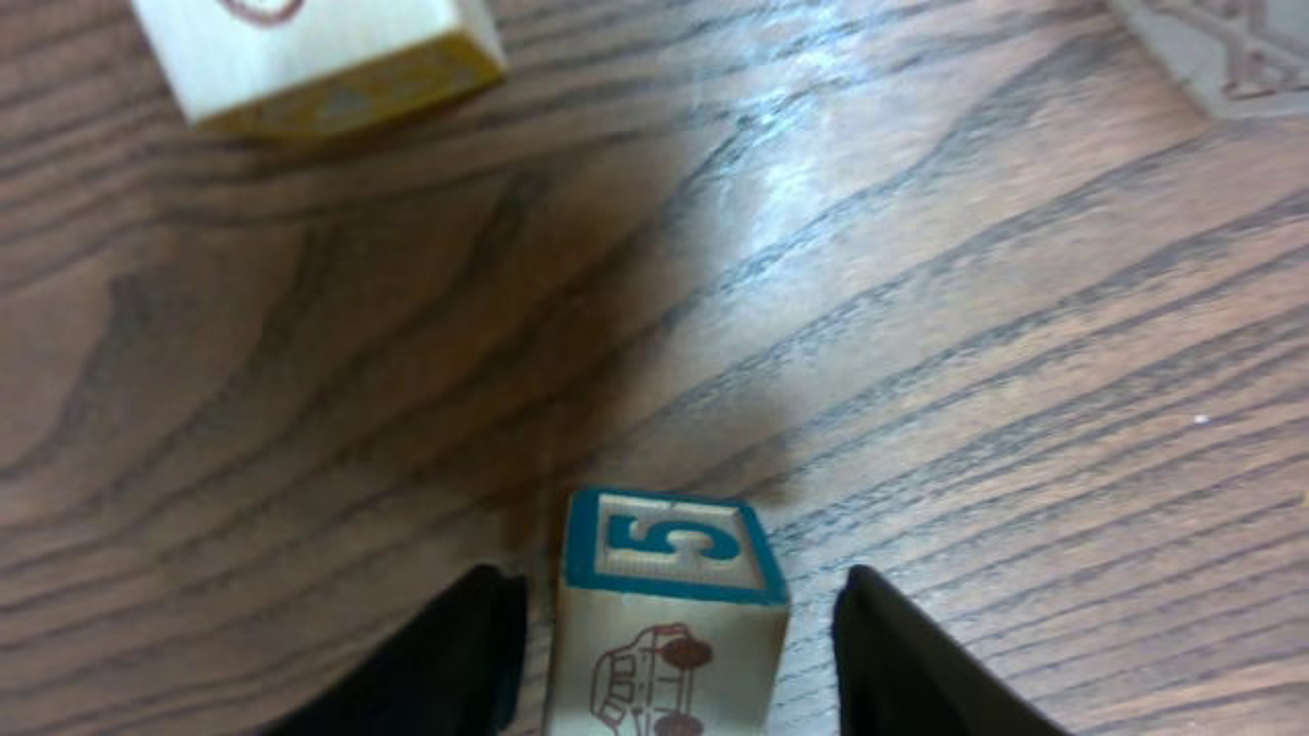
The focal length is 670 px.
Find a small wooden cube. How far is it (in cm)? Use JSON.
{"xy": [283, 68], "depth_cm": 6.4}
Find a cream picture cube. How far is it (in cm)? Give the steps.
Position in the image: (675, 604)
Edge pixels: (559, 609), (783, 633)
Span in pixels = √((783 − 559)² + (633 − 609)²) = 225 px
Physical span ≈ 2.7 cm
Depth = focal length × physical span ÷ span in pixels = 670 × 2.7 ÷ 225 = 8.0 cm
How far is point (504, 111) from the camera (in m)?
0.094
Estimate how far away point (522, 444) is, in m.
0.107
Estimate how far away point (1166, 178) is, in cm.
10.1
